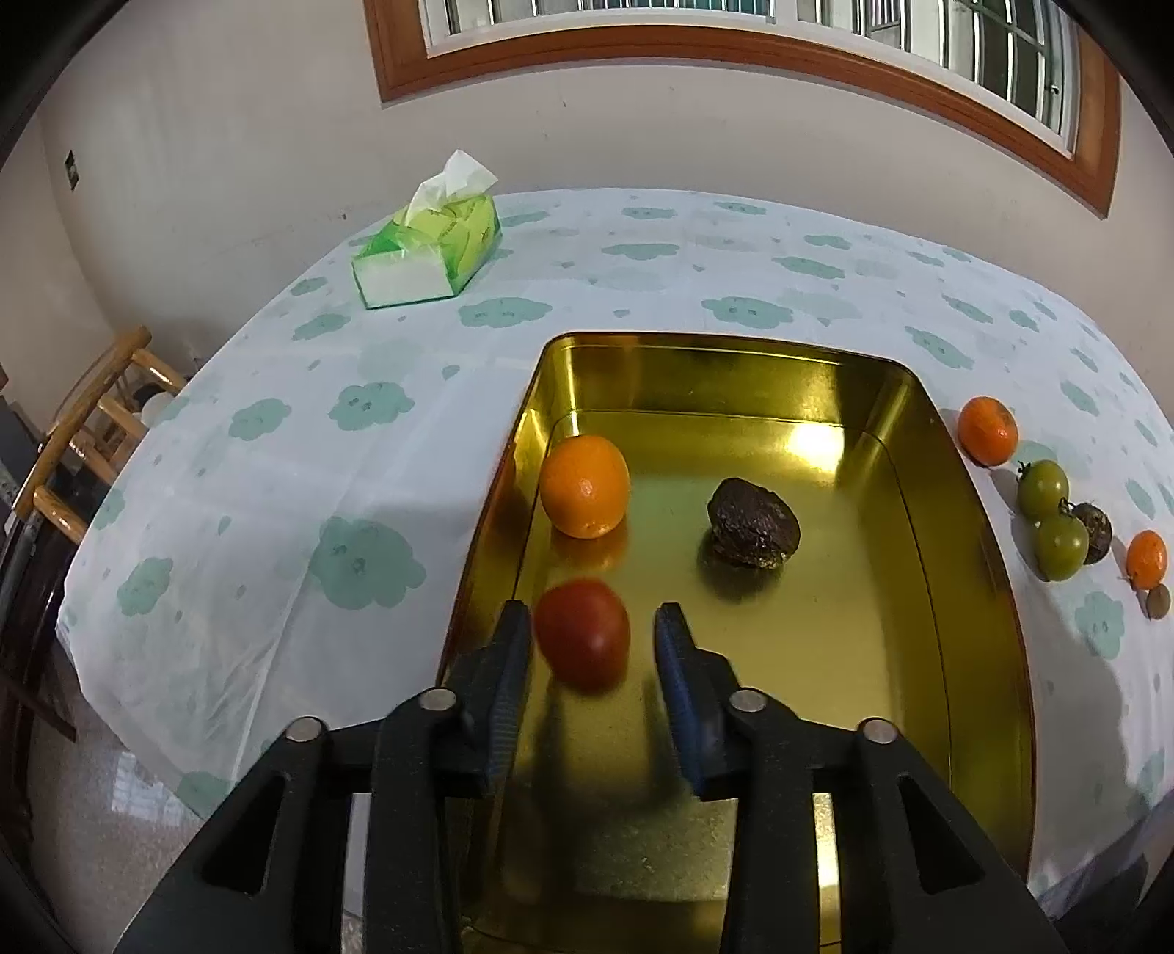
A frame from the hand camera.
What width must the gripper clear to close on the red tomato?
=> Somewhere near 3cm.
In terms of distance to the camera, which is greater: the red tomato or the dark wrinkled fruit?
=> The dark wrinkled fruit, it's more distant.
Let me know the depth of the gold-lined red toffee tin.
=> I'd say 12cm.
